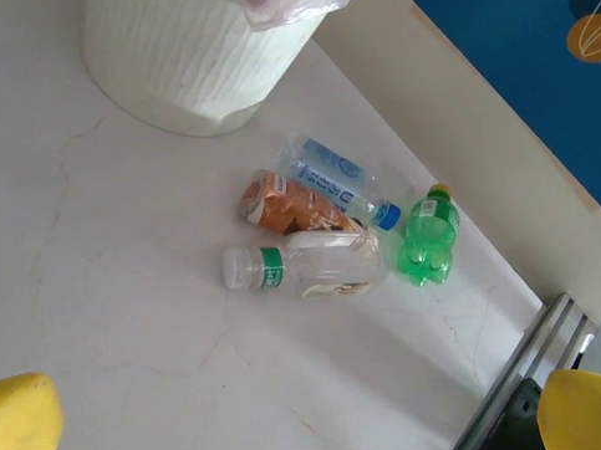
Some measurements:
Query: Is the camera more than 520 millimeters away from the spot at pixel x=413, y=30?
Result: yes
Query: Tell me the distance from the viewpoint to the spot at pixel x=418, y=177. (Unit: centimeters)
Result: 72.6 centimeters or so.
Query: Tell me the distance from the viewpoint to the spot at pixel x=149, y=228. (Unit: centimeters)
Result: The camera is 46.2 centimeters from the spot at pixel x=149, y=228.
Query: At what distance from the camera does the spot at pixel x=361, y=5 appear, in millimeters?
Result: Roughly 810 millimeters from the viewpoint.
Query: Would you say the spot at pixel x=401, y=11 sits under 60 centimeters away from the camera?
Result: no
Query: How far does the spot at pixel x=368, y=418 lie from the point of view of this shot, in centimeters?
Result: Looks like 47.0 centimeters.
